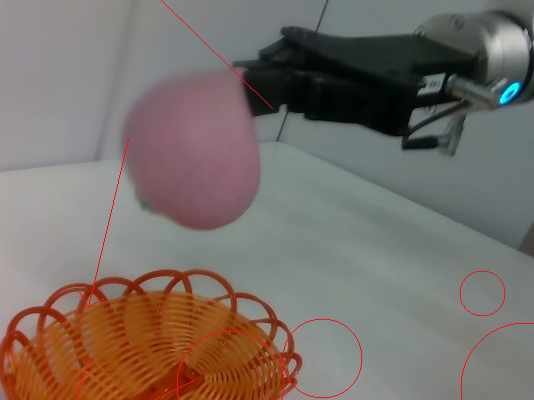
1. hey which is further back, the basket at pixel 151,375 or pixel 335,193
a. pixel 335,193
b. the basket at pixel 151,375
a.
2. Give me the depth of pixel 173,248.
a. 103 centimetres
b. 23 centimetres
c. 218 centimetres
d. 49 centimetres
d.
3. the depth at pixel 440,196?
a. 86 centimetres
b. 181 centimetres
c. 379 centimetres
a.
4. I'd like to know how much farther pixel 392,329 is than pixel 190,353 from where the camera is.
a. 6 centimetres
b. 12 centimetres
b.
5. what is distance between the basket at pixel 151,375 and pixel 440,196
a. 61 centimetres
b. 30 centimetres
a.
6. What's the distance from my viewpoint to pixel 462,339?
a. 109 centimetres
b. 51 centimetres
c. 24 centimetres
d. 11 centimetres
b.
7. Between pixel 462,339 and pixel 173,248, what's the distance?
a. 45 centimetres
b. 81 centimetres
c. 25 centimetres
c.
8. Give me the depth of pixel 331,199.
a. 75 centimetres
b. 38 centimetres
a.
